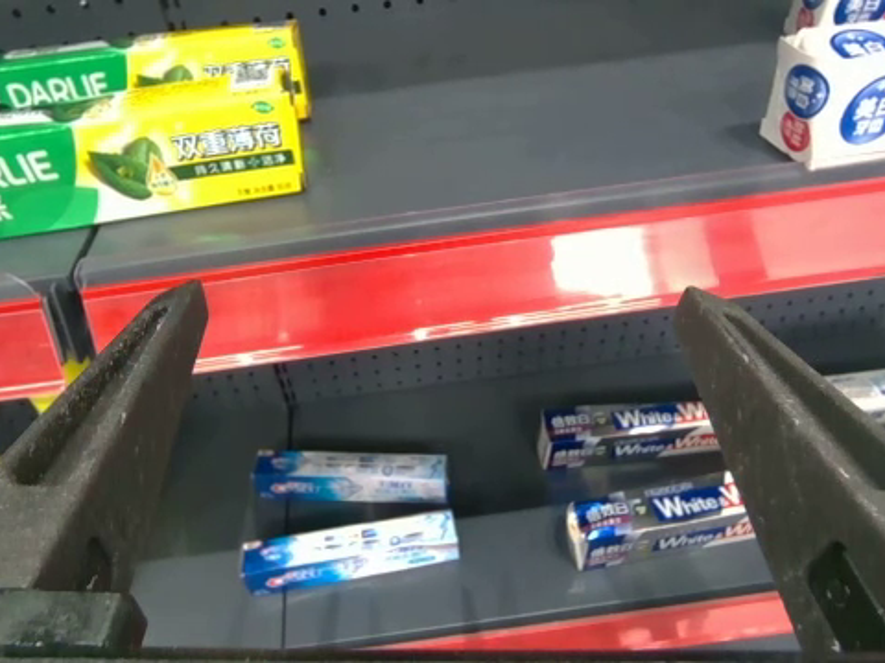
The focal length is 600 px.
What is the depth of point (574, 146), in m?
0.296
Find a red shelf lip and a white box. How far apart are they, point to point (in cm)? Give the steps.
Red shelf lip: at (325, 304), depth ≈ 24.7 cm
White box: at (878, 81), depth ≈ 23.0 cm
Gap in the image plane ≈ 23.1 cm
Depth gap = 24.7 − 23.0 = 1.7 cm
Distance = √(gap in the image plane² + depth gap²) = √(23.1² + 1.7²) = 23.2 cm
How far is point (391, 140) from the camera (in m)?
0.305
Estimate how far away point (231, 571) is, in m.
0.561
